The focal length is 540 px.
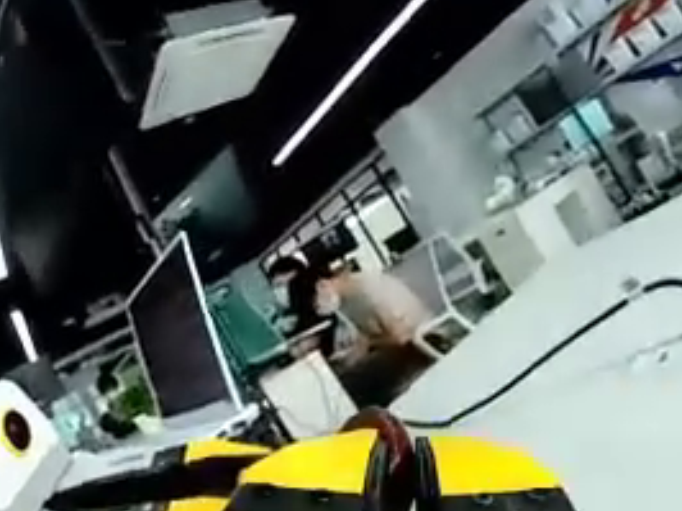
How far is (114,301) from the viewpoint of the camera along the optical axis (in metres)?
5.58

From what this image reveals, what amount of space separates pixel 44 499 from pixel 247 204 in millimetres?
1758

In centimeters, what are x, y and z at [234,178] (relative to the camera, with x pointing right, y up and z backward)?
(-39.5, 27.6, -195.5)

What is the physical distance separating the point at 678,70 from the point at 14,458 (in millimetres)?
5027

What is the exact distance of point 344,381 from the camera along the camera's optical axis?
234.5 cm

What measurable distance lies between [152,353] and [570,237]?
3.09m

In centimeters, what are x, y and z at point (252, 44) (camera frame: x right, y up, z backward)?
(-58.4, 131.1, -321.2)

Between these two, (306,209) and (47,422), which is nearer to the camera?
(47,422)

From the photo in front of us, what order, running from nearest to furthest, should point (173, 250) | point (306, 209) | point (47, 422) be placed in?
point (47, 422)
point (173, 250)
point (306, 209)

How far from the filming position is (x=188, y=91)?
3.30 metres

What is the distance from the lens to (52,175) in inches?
139.51

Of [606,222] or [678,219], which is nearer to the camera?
[678,219]

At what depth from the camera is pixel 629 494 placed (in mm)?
261

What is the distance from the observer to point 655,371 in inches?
14.73

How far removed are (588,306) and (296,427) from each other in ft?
4.96

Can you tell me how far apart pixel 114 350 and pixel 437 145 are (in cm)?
419.1

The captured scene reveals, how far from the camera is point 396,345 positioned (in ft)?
8.06

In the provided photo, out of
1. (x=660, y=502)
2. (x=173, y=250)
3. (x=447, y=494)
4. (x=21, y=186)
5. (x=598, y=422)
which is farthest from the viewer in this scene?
(x=21, y=186)

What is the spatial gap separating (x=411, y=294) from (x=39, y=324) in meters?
4.56

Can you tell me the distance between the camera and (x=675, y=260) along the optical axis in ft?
1.86

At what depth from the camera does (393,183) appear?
5.95 meters

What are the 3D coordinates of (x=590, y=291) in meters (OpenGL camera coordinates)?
(0.344, -0.057, -0.695)

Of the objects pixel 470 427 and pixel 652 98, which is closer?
pixel 470 427
